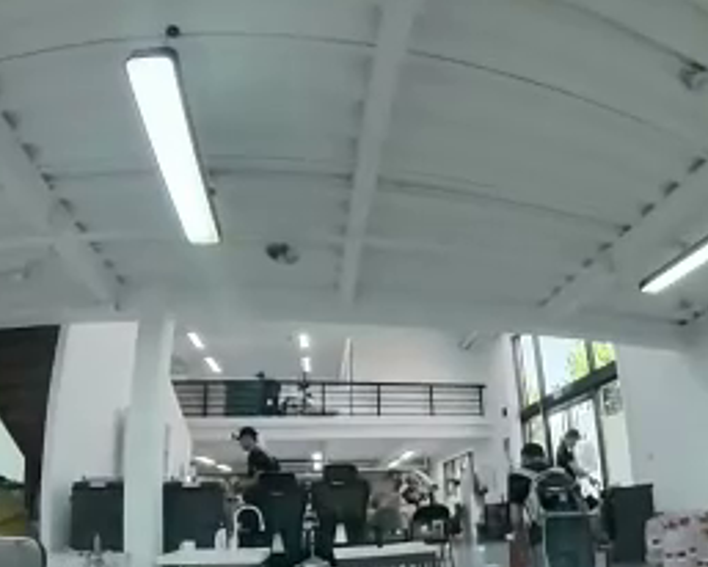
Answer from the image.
Operator: is the spot at (238, 174) more distant from the lens than the spot at (265, 502)
A. No
B. Yes
Robot: A
Operator: what depth is the spot at (695, 334) at
A. 380 centimeters
B. 266 centimeters
C. 544 centimeters
D. 778 centimeters
Robot: A
Operator: For this image, determine the depth of the spot at (70, 262).
A. 603 centimeters
B. 292 centimeters
Robot: B
Operator: camera to the spot at (384, 320) distance pls
A. 365 centimeters
B. 192 centimeters
Robot: A
Operator: Could you work out the distance between the spot at (265, 502) and the spot at (70, 262)?
A. 55 centimeters
B. 27 centimeters
C. 233 centimeters
D. 113 centimeters
Robot: C
Operator: whether the spot at (172, 238) is farther from the viewer than the spot at (670, 317)
A. Yes
B. No
Robot: B
Operator: Kindly provide the distance between the spot at (695, 334) and the spot at (384, 320).
A. 355 centimeters
B. 241 centimeters
C. 163 centimeters
Robot: A
